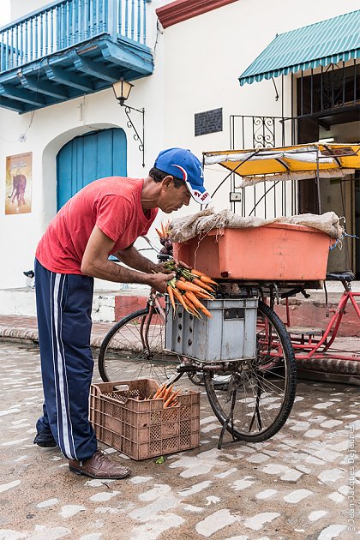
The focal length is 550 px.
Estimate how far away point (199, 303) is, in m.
3.045
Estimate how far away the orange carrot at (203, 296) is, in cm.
309.4
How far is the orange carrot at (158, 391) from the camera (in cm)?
330.2
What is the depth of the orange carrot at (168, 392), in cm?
324.8
